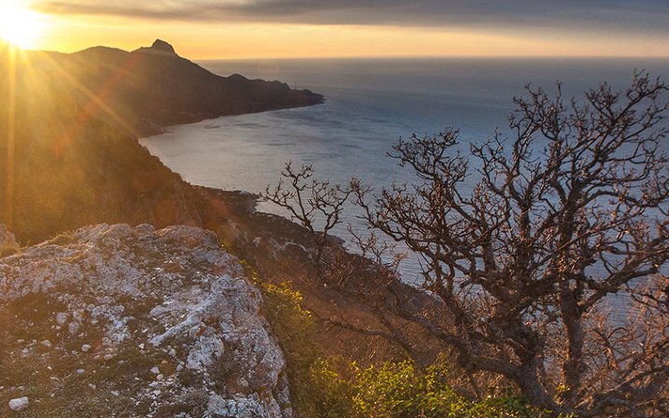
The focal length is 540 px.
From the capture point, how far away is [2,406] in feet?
19.3

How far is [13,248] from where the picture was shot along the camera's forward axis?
10351 mm

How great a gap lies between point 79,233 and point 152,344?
4.00m

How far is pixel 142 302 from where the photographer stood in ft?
26.0

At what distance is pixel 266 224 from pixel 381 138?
34231mm

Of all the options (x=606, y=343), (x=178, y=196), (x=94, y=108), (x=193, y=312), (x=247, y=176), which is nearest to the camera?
(x=193, y=312)

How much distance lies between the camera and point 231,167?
61.6 metres

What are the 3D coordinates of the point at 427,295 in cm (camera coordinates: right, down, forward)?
(529, 522, 3217)

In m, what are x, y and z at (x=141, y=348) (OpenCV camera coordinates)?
(-2.60, 1.88, 6.97)

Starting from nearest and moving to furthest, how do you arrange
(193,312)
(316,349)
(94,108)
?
(193,312)
(316,349)
(94,108)

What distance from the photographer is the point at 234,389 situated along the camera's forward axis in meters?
6.63

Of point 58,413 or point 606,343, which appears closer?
point 58,413

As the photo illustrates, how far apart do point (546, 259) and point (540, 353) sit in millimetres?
2201

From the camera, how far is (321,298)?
3305 cm

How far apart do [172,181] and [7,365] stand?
2749cm

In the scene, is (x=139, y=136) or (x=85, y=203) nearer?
(x=85, y=203)

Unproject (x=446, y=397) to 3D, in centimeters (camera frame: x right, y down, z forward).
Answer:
(192, 333, 942)

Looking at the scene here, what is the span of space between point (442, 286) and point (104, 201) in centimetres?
2465

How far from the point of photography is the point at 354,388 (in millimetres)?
9704

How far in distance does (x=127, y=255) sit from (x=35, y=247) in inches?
63.7

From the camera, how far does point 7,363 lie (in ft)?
21.5

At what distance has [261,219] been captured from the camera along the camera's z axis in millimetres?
44427

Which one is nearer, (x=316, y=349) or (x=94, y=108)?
(x=316, y=349)
